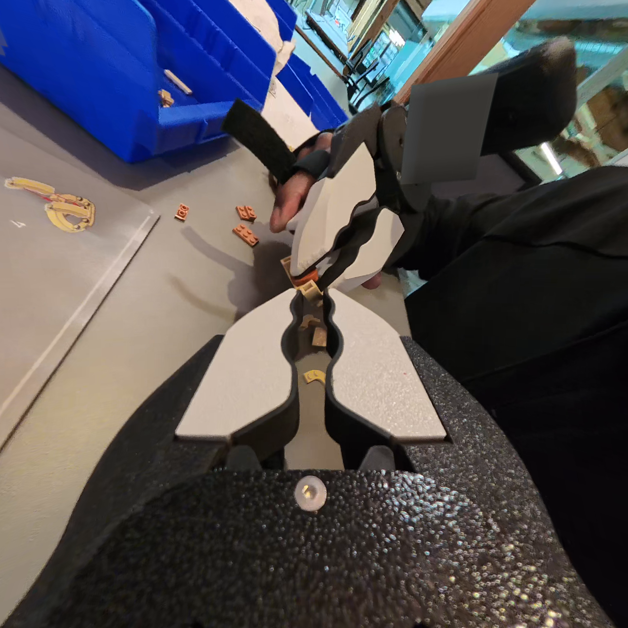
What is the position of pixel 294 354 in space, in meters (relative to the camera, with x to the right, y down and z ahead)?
(-0.008, 0.017, 0.109)

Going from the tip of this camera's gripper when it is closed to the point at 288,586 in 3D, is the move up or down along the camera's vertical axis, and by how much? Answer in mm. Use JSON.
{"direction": "down", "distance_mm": 51}

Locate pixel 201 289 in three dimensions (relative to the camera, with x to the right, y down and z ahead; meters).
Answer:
(-0.085, -0.018, 0.199)

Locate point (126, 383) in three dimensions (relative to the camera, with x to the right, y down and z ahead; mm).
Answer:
(-100, 37, 140)

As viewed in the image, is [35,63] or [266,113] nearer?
[35,63]

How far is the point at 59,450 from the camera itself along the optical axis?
0.371 feet

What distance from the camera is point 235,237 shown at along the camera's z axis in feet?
0.830

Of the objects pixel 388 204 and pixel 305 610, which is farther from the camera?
pixel 388 204

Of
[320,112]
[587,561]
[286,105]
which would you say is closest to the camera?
[587,561]

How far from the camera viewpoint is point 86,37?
0.525ft

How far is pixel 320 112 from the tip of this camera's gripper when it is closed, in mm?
910

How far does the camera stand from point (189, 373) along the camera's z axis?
0.259ft

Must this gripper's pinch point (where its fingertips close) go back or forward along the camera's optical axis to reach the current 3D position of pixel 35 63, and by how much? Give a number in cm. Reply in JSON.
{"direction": "forward", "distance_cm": 3.7}

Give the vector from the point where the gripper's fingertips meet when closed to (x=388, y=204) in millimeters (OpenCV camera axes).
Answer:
(55, -69, 48)

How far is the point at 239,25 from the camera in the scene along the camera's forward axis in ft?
0.941

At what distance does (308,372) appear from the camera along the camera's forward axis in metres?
0.218

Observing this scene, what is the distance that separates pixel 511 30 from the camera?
12.653 feet

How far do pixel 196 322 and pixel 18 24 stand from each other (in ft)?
0.711

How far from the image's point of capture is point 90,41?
0.161m

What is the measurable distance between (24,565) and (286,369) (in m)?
0.121

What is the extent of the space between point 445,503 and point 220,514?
0.040 m

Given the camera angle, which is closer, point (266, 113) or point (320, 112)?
point (266, 113)

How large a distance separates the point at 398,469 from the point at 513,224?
0.343 metres

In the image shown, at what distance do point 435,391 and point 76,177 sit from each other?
250 mm

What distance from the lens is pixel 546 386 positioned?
224mm

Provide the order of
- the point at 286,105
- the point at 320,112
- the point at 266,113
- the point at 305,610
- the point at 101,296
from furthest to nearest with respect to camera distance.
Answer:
1. the point at 320,112
2. the point at 286,105
3. the point at 266,113
4. the point at 101,296
5. the point at 305,610

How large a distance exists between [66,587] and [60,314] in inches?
5.43
